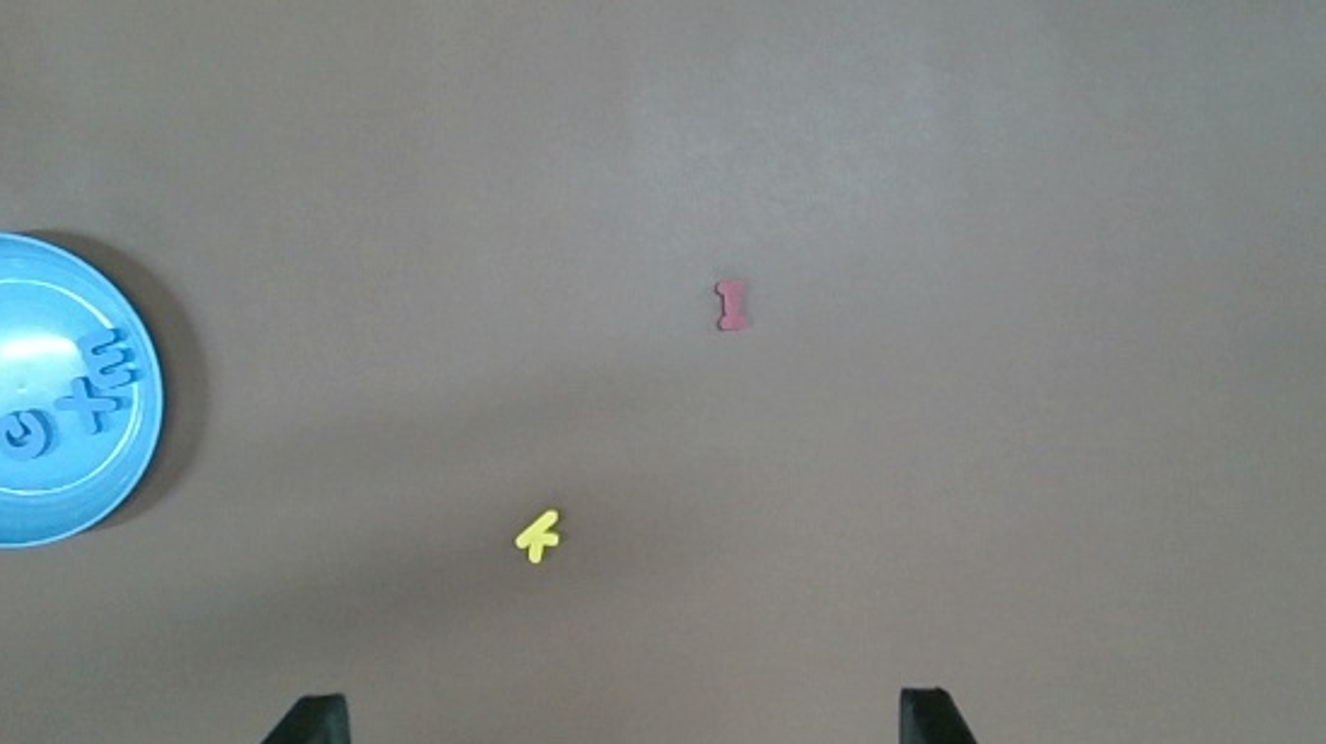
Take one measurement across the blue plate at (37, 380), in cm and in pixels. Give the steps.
True size ≈ 19.4 cm
Edges: (37, 240), (37, 544)
Apparent size = 544 - 240 = 304 px
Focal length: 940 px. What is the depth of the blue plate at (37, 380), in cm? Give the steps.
Depth = focal length · true size / apparent size = 940 · 19.4 / 304 = 60.0 cm
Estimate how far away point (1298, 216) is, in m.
0.627
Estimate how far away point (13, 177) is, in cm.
58.8
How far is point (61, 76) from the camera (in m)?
0.582
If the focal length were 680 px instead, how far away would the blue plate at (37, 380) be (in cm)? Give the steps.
Depth = focal length · true size / apparent size = 680 · 19.4 / 304 = 43.4 cm
